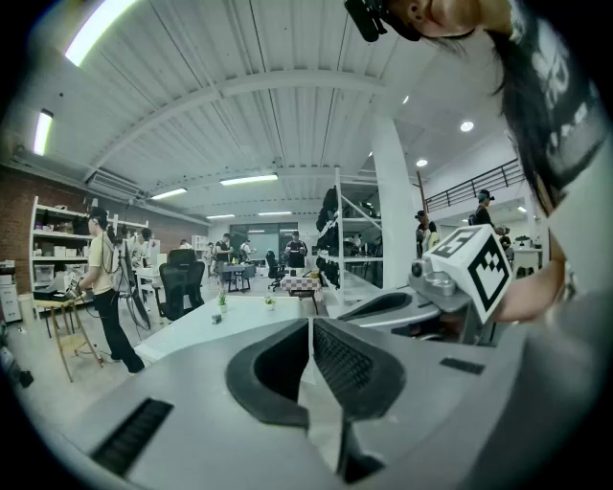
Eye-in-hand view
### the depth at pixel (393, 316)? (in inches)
4.8 in

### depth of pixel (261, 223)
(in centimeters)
488.5 cm

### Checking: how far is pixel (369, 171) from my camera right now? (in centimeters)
293.9 cm

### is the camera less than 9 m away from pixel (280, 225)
yep

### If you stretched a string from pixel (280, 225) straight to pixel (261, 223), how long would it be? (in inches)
25.7 in

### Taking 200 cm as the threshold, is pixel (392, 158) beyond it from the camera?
nope

